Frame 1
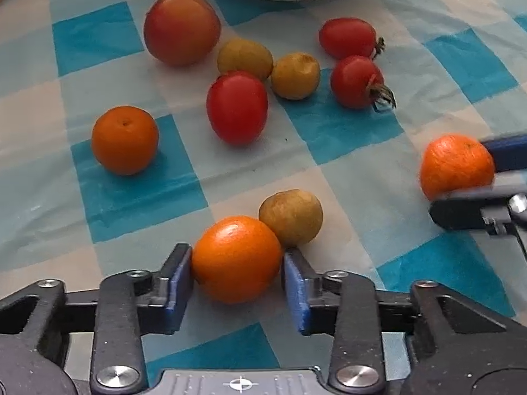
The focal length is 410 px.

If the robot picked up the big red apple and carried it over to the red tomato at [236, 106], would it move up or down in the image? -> down
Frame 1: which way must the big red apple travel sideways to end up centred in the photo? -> right
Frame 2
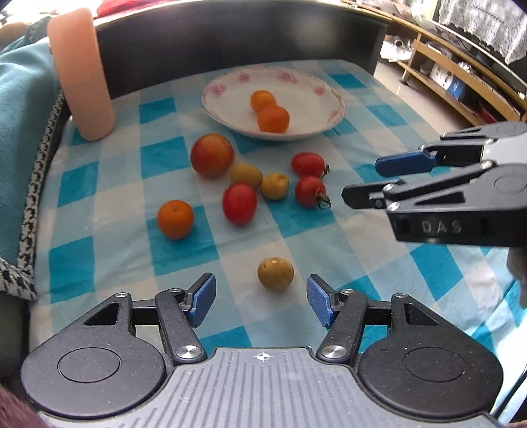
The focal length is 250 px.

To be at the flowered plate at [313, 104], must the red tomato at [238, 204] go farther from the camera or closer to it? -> farther
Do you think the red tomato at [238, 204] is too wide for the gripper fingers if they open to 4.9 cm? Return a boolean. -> false
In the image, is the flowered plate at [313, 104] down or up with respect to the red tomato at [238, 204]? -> up
